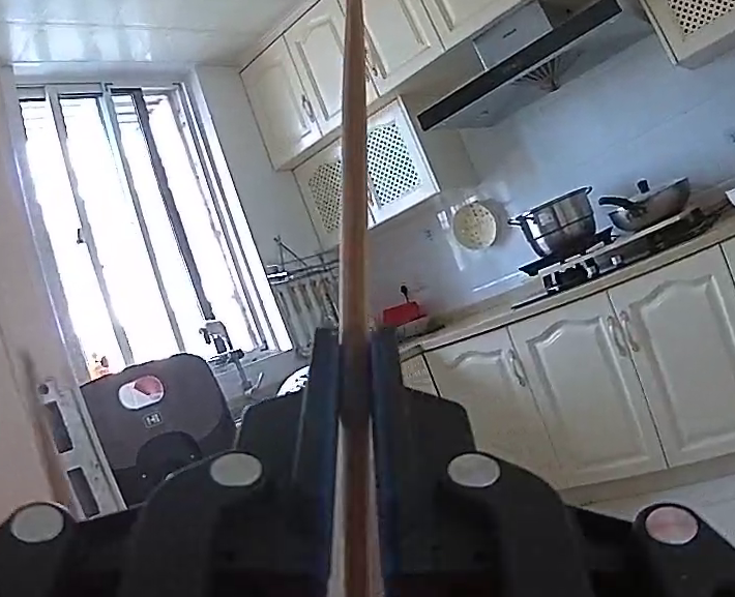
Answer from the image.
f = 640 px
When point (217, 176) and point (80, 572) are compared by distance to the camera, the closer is point (80, 572).
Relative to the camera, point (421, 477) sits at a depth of 8.4cm.
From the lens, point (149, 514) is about 7.5cm away.
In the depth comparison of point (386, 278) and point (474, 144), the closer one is point (474, 144).
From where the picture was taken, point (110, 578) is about 7.1cm away.
